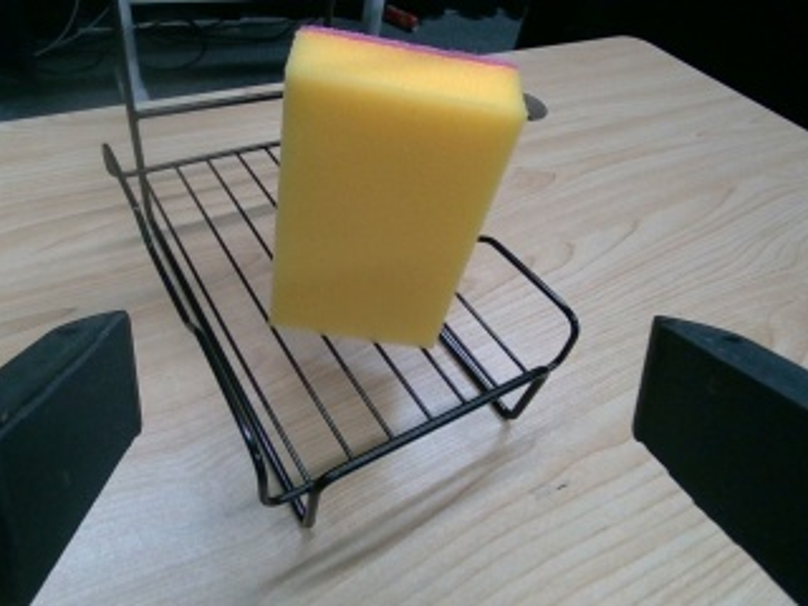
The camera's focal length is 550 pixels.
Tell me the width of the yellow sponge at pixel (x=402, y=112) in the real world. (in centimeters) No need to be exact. About 7 centimeters.
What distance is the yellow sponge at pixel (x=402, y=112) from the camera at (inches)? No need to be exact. About 6 inches.
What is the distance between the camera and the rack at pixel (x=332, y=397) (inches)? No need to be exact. About 10 inches.
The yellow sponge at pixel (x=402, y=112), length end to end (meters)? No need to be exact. About 0.11 meters.
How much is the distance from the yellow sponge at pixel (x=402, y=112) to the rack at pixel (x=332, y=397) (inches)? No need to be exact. About 5 inches.
